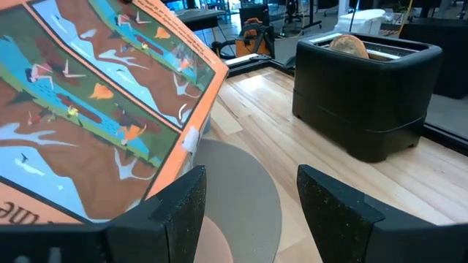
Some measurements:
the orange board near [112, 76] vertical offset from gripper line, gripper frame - 1.1 inches up
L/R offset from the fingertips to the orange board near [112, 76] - 4.8 inches left
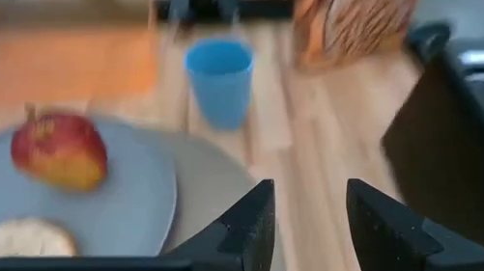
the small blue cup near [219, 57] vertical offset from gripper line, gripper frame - 0.5 inches up
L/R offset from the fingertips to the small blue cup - 3.6 inches left
